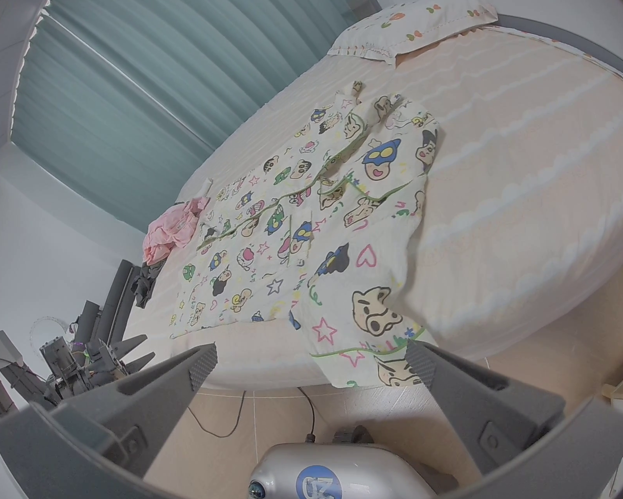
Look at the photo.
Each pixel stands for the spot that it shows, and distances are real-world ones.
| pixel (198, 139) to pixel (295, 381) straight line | 192 centimetres |
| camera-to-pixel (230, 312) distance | 28 centimetres |
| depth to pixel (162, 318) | 48 centimetres |
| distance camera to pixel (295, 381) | 25 centimetres |
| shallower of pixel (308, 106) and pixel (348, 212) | pixel (348, 212) |
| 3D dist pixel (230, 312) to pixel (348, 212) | 22 centimetres |
